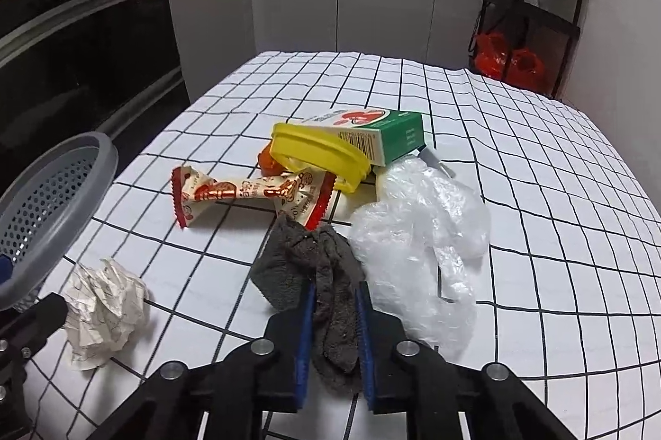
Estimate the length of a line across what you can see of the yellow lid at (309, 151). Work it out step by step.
True span ≈ 6.7 cm
Edges: (272, 136), (365, 175)
Span in pixels = √((365 - 272)² + (175 - 136)²) = 101 px
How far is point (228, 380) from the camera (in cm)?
6.3
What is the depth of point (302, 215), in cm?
19.3
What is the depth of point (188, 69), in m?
0.685
